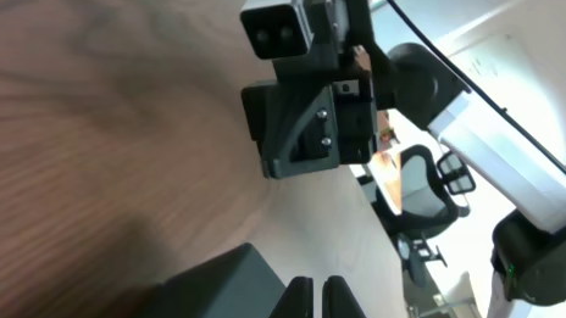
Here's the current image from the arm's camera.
* **farther target (the spot at pixel (333,154), the spot at pixel (222,172)):** The spot at pixel (222,172)
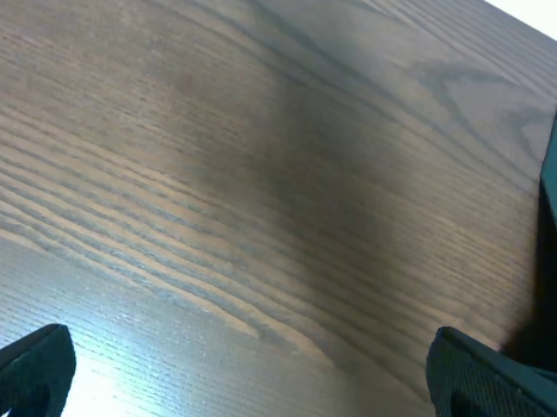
* **farther target (the spot at pixel (22,186), the spot at pixel (352,294)):** The spot at pixel (352,294)
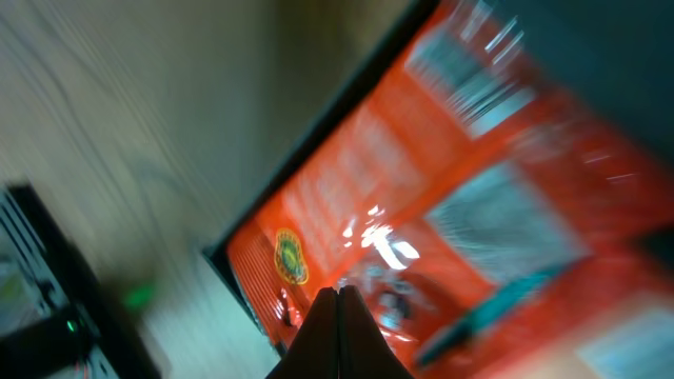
* **farther target (the spot at pixel (151,110), the spot at pixel (248,22)):** The spot at pixel (151,110)
